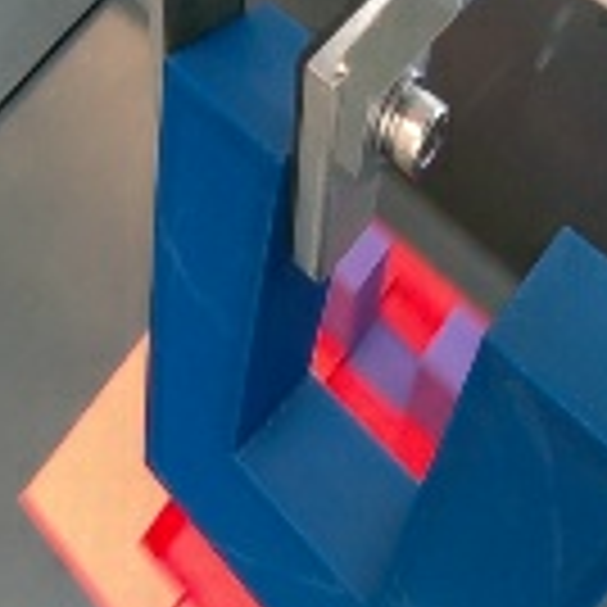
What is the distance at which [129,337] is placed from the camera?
18.42 inches

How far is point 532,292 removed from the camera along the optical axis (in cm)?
11.4

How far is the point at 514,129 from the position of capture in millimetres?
442

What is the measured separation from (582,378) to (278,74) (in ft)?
0.215

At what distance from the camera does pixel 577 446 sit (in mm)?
103

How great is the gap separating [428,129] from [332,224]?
0.023 meters

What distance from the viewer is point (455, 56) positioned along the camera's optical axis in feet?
1.468

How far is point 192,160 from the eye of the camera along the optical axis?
0.441 ft

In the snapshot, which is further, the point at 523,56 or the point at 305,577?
the point at 523,56

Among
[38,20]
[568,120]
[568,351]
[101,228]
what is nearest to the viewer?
[568,351]

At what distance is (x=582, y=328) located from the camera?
4.38 inches

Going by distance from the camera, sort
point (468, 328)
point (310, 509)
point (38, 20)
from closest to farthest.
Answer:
point (310, 509), point (468, 328), point (38, 20)

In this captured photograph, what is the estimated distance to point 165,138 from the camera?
0.448 ft

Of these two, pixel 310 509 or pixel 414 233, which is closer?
pixel 310 509

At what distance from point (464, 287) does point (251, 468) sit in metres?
0.347

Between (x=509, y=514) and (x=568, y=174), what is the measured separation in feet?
1.144

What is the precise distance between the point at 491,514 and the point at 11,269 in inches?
17.24

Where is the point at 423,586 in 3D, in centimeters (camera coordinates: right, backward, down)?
(2.2, -13.5, 4.0)

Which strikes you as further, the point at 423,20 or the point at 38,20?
the point at 38,20

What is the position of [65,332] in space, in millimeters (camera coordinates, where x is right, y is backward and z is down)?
(-162, -468, 15)

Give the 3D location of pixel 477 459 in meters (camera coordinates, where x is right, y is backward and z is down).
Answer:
(0.027, -0.115, 0.019)

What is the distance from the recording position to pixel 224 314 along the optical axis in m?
0.145

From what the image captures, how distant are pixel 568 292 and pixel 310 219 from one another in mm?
42
